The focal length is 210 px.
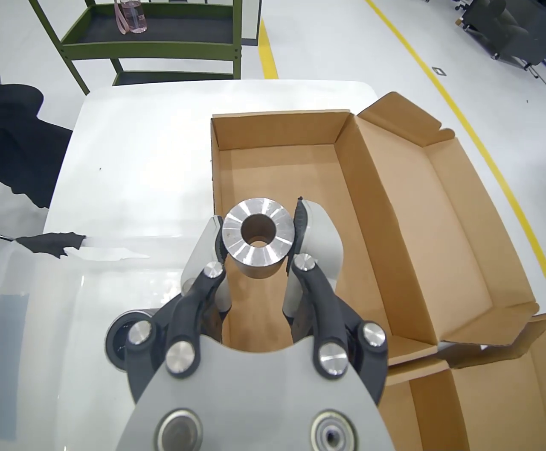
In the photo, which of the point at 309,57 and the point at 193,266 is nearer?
the point at 193,266

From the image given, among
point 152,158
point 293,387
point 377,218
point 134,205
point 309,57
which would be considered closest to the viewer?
point 293,387

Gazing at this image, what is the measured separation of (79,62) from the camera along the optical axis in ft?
4.080

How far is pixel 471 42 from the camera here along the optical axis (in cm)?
200.1

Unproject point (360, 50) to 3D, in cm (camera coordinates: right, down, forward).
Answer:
(75.5, -133.9, 159.2)

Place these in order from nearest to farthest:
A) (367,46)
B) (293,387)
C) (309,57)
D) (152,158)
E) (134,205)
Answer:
(293,387) → (134,205) → (152,158) → (309,57) → (367,46)

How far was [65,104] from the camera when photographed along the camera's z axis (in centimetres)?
110.2

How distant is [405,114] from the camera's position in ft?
1.023

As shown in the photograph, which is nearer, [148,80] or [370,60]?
[148,80]

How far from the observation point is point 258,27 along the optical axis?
1419 mm

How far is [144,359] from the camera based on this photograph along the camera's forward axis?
0.199 feet

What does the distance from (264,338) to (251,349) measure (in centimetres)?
1.8

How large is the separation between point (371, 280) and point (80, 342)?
0.369 m

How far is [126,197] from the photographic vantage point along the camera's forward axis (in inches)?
11.77

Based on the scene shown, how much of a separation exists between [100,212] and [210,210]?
159mm

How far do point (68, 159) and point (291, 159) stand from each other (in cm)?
36.7

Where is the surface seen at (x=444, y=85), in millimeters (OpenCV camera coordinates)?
(1435, -1051, 1537)

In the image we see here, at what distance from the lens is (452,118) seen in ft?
4.508

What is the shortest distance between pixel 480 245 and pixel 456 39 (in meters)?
3.073

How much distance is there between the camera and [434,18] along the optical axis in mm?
2114

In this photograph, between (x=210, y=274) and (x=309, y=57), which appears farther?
(x=309, y=57)

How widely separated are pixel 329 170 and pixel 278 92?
0.197 meters

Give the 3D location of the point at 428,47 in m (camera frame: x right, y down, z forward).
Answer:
(1.521, -1.586, 1.770)
